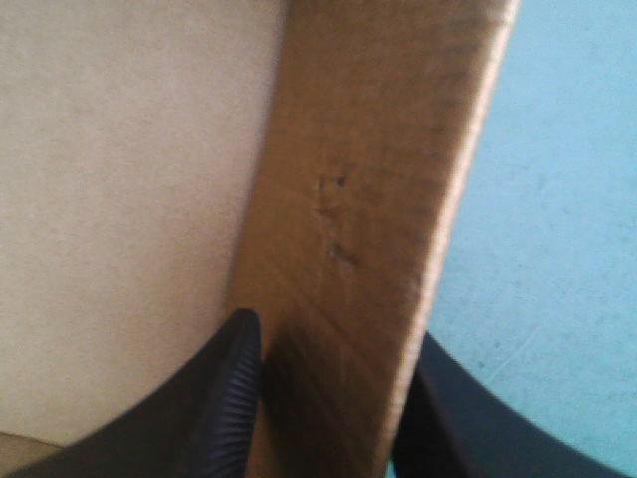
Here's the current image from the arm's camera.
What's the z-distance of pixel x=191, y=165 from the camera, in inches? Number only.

6.7

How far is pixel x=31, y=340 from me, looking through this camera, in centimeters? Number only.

17.3

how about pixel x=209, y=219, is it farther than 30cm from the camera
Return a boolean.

False

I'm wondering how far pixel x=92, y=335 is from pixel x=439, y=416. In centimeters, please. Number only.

13.9

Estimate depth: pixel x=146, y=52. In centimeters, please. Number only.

16.3

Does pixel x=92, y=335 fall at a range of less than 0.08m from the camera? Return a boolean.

False

